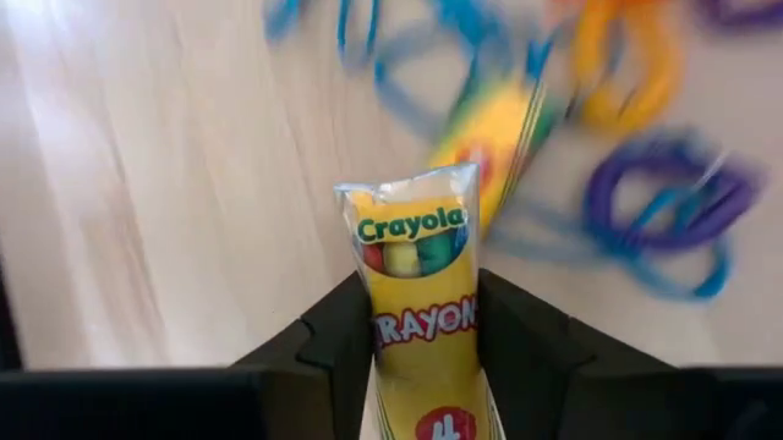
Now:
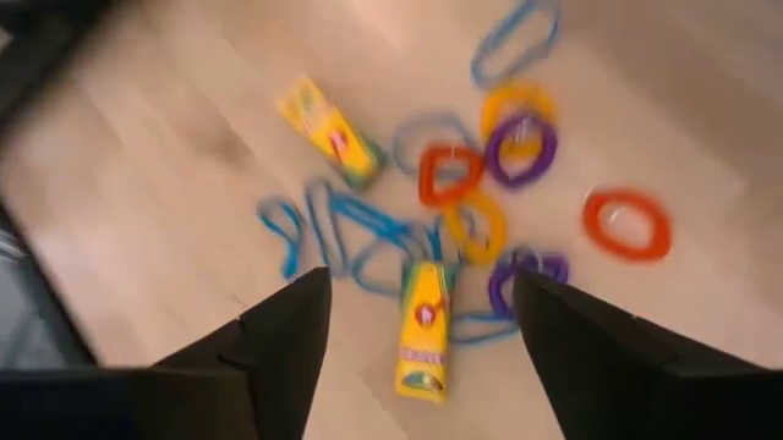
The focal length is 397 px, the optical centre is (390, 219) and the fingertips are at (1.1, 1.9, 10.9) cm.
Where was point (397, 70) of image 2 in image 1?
out of view
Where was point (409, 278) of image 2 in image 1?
[469, 105]
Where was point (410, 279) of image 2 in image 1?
[471, 107]
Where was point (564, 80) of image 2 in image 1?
out of view
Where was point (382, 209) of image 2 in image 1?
out of view
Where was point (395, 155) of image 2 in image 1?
out of view
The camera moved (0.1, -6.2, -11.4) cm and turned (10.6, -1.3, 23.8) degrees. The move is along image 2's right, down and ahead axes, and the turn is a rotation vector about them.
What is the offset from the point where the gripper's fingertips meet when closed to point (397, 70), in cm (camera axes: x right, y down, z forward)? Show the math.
Match in image 1: out of view, so can't triangulate
Depth ≈ 31.6 cm
Right of the camera = (x - centre x) * depth / focal length = (397 - 390) * 31.6 / 397 = 0.6 cm
Down from the camera = (y - centre y) * depth / focal length = (70 - 219) * 31.6 / 397 = -11.9 cm
From the fingertips = (right, down, depth) - fingertips = (0.6, -11.9, 31.6) - (1.1, 1.9, 10.9) = (-0.5, -13.8, 20.7) cm
Is that point where the fingertips would close? no
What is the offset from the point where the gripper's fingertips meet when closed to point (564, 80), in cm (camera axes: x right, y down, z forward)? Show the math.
Match in image 1: out of view, so can't triangulate
Depth ≈ 28.3 cm
Right of the camera = (x - centre x) * depth / focal length = (564 - 390) * 28.3 / 397 = 12.4 cm
Down from the camera = (y - centre y) * depth / focal length = (80 - 219) * 28.3 / 397 = -9.9 cm
From the fingertips = (right, down, depth) - fingertips = (12.4, -9.9, 28.3) - (1.1, 1.9, 10.9) = (11.3, -11.8, 17.4) cm
Is that point where the fingertips would close? no
